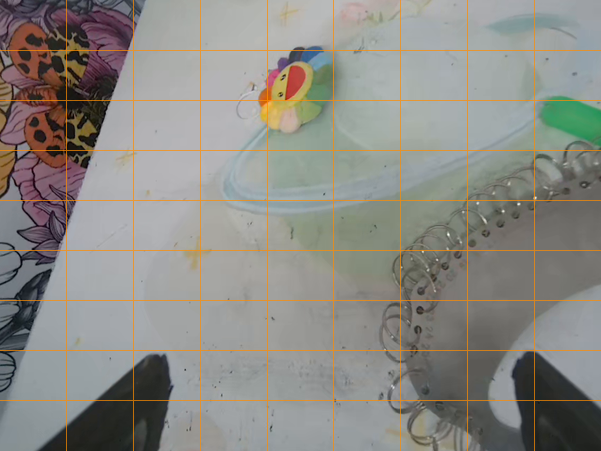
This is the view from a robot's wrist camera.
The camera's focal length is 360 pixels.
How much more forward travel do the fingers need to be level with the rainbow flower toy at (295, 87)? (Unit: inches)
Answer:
8.3 in more.
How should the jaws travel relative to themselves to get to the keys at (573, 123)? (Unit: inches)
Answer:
Move 5.5 in right, 0.7 in up and 5.5 in forward.
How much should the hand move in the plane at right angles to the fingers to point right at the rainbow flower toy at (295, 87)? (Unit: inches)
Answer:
Approximately 1.3 in left and 0.8 in up.
